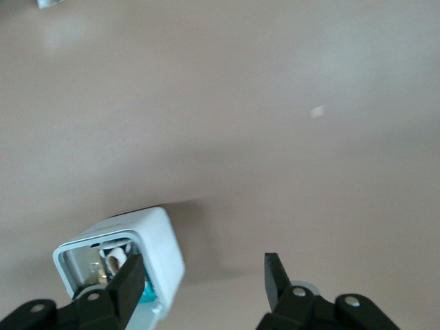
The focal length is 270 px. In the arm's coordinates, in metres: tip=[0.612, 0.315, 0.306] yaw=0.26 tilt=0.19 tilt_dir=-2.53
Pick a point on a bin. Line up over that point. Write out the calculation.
Bin: at (159, 240)
Going straight down, the gripper lands at: (243, 170)
Gap right in the picture ≈ -0.129 m
Gap up in the picture ≈ -0.103 m
Picture right, in the arm's axes = (cos(yaw), sin(yaw)) = (cos(0.26), sin(0.26)) = (0.966, 0.257)
Picture up, in the arm's axes = (-sin(yaw), cos(yaw)) = (-0.257, 0.966)
Move = gap right * picture right + gap up * picture up = -0.129 * (0.966, 0.257) + (-0.103) * (-0.257, 0.966) = (-0.098, -0.133) m
New position = tip + move = (0.612, 0.315) + (-0.098, -0.133) = (0.514, 0.182) m
Length of the move = sqrt((-0.098)^2 + (-0.133)^2) = 0.165 m
Lined up to begin with (within 0.02 m)? 0.165 >= 0.02, so no
